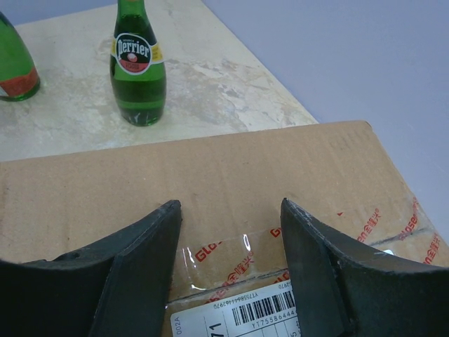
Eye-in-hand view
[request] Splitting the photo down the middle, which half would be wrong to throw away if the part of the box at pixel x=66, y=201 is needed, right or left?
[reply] Left
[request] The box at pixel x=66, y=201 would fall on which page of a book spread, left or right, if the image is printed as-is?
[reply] Left
